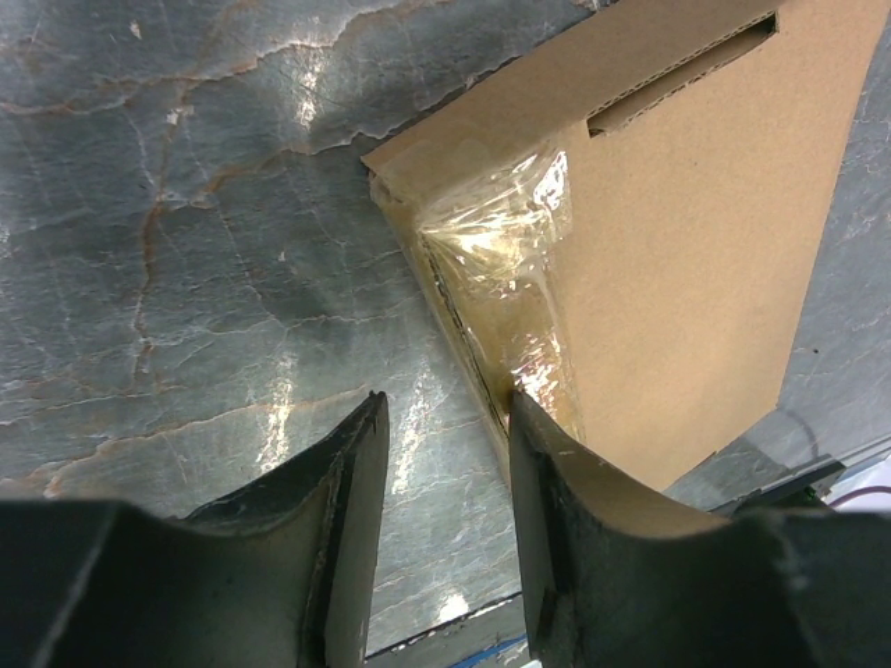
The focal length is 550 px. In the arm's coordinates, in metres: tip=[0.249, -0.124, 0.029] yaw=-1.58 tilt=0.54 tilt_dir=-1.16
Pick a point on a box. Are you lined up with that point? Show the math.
Box: pixel (607, 215)
Going straight down, the gripper lands at: (406, 356)
Gap right in the image ≈ 0.037 m
Gap up in the image ≈ 0.053 m
Image right, in the arm's axes = (cos(yaw), sin(yaw)) = (cos(-1.58), sin(-1.58)) = (-0.009, -1.000)
Image up, in the arm's axes = (-sin(yaw), cos(yaw)) = (1.000, -0.009)
Move = gap right × image right + gap up × image up = 0.037 × (-0.009, -1.000) + 0.053 × (1.000, -0.009) = (0.053, -0.037) m
Target = tip + move = (0.249, -0.124) + (0.053, -0.037) = (0.302, -0.161) m
Length of the move = √(0.053² + (-0.037)²) = 0.065 m
Lined up (within 0.02 m)? 0.065 ≥ 0.02, so no
